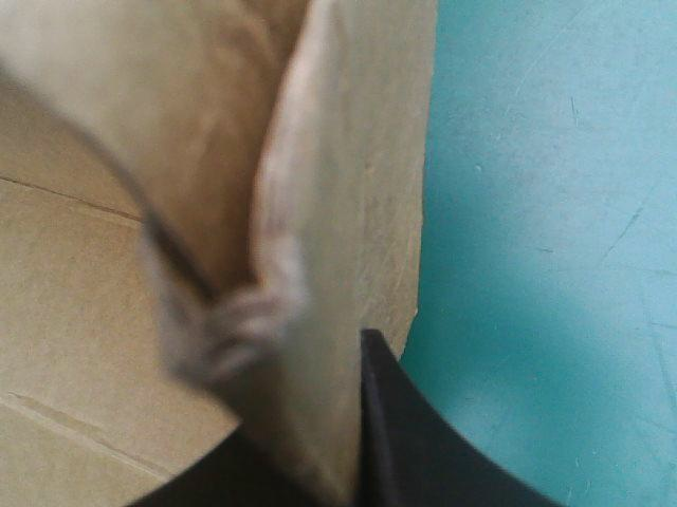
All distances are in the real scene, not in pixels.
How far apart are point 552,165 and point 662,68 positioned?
0.194ft

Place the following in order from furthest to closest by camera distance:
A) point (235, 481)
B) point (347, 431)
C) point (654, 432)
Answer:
point (654, 432) → point (347, 431) → point (235, 481)

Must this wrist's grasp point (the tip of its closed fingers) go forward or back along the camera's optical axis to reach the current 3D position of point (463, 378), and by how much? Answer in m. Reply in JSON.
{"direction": "forward", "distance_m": 0.113}

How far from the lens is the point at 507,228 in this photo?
238mm

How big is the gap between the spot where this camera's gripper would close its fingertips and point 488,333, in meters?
0.131

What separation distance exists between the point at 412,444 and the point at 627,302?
0.590ft

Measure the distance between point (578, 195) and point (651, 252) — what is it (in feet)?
0.119

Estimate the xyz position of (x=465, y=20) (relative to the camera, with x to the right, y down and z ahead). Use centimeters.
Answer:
(6.3, -10.2, 25.7)

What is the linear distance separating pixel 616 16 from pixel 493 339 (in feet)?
0.503

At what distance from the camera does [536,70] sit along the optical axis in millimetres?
242

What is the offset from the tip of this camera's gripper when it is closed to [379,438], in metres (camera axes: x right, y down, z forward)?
(0.005, -0.002, -0.046)

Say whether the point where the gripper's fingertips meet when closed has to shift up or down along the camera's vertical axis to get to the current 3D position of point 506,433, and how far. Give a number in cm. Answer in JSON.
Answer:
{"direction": "down", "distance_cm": 5.6}

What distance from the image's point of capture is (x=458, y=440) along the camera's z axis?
7.6 centimetres

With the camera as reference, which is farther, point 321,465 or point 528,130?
point 528,130

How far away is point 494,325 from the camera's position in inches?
9.22

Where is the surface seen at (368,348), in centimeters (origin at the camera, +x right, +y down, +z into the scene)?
(0.6, 2.4, 10.6)

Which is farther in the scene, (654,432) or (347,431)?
(654,432)

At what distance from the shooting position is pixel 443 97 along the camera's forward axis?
25.6cm

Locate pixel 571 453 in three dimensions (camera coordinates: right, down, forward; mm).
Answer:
(97, 93, 218)

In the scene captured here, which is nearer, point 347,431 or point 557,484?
point 347,431

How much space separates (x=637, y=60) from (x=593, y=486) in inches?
7.08

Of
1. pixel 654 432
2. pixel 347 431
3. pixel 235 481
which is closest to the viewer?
pixel 235 481

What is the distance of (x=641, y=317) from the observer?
0.215m

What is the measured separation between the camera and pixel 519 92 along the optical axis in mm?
244

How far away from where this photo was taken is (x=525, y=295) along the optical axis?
0.232m

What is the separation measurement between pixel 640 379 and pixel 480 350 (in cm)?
6.2

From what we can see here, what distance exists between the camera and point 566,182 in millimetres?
231
